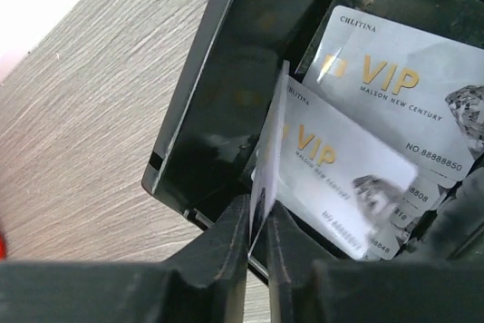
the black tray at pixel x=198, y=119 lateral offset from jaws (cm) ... left: 2.4
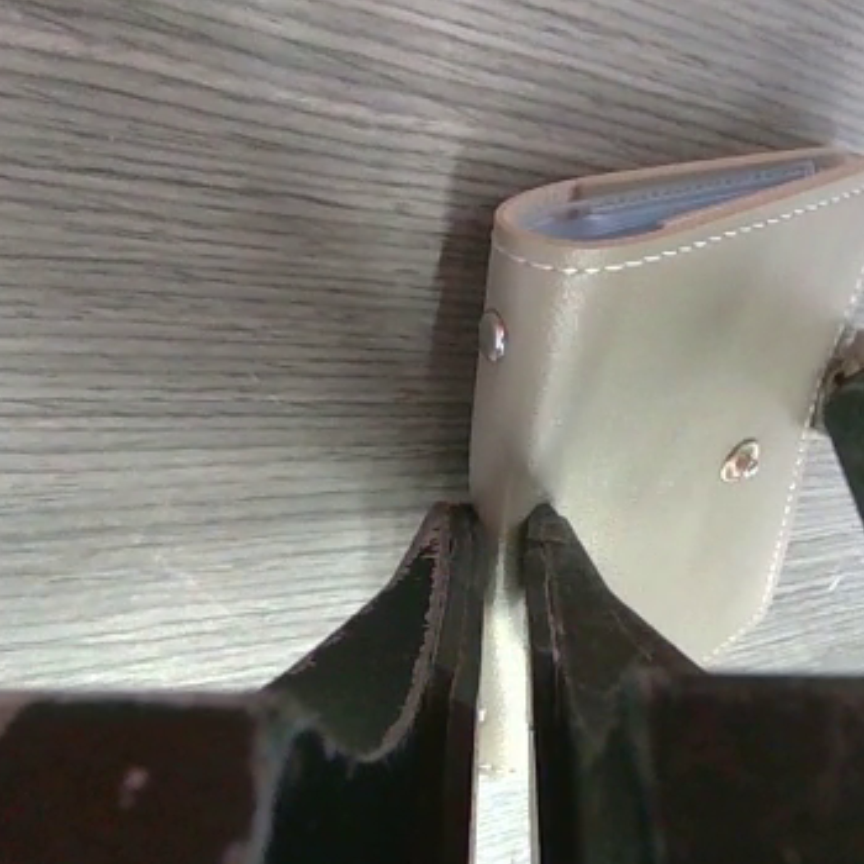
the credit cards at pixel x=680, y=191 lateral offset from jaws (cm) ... right: 2.6
